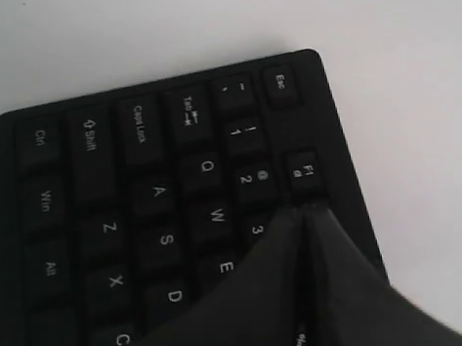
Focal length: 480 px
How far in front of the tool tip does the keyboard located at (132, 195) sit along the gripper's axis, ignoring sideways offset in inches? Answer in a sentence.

To be level with the keyboard, the gripper must still advance 2.2 inches.

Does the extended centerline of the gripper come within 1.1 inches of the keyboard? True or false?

false

